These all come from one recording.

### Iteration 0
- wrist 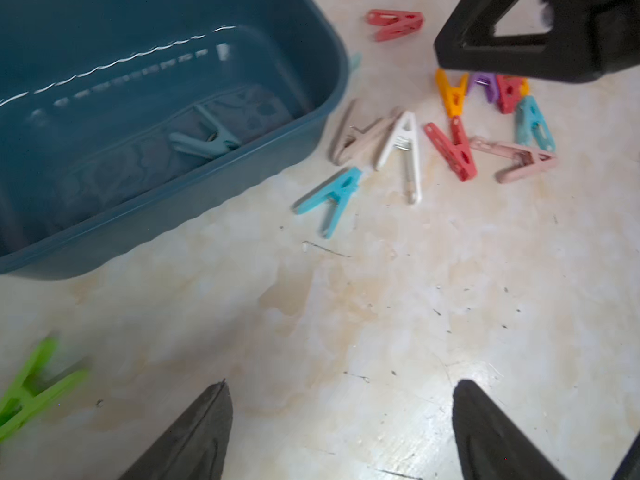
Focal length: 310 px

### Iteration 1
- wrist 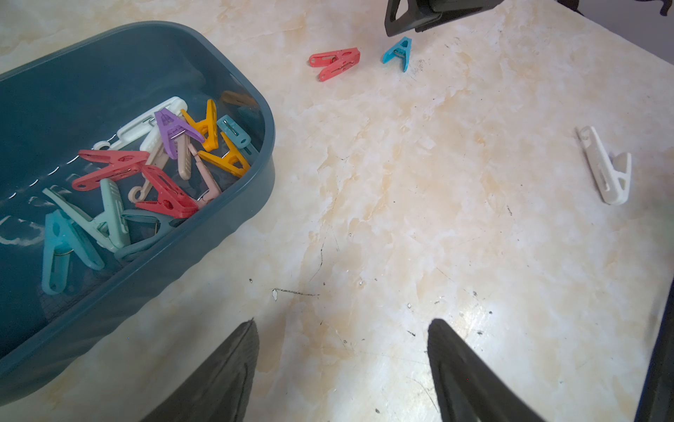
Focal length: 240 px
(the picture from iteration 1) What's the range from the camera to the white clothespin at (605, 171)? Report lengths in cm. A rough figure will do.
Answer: ~23cm
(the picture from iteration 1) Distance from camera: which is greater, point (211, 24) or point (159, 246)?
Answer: point (211, 24)

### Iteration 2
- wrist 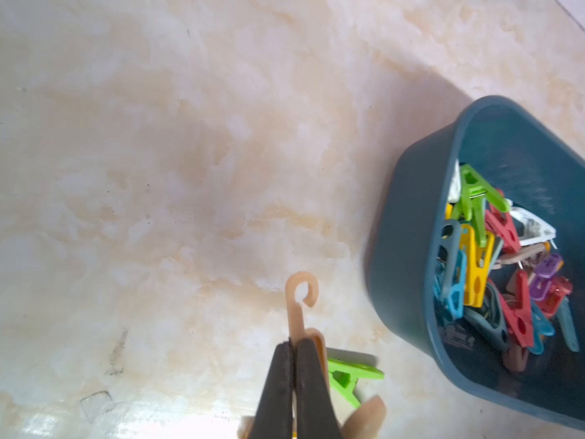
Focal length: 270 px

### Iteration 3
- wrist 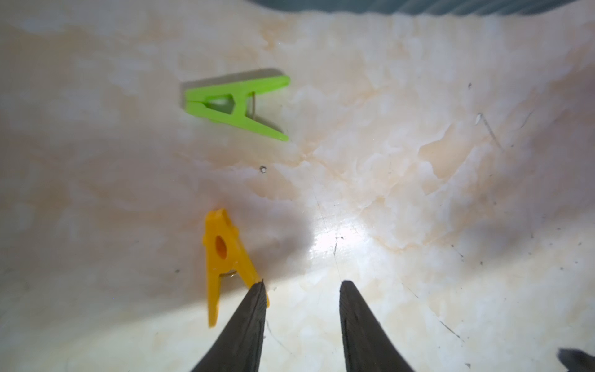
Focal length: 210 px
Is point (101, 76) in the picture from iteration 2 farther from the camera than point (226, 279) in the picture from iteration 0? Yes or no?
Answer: no
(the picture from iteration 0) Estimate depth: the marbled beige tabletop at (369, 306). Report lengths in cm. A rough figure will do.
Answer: ~22cm
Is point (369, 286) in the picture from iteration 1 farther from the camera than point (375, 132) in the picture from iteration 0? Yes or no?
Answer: no
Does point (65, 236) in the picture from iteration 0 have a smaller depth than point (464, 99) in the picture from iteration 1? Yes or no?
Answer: yes
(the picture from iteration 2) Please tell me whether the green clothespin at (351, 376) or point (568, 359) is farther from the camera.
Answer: point (568, 359)
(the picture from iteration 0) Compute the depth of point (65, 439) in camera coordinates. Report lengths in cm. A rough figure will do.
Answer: ~18cm
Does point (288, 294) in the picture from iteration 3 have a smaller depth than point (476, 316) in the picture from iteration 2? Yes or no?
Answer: yes
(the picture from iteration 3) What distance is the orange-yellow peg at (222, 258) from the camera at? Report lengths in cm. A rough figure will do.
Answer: ~10cm
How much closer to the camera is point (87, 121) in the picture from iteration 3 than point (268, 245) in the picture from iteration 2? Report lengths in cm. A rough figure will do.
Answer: 8cm
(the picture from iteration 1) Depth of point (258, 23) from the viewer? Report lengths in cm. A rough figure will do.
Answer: ~29cm
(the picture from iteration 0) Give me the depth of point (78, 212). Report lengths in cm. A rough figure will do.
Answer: ~21cm
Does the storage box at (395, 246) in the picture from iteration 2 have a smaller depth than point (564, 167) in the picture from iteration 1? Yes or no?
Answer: yes
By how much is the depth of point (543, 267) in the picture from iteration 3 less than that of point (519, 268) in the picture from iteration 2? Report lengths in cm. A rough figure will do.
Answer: 9cm
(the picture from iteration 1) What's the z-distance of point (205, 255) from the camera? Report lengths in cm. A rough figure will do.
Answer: ~18cm
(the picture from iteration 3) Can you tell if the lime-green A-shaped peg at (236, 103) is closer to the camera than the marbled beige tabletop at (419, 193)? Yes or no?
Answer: yes
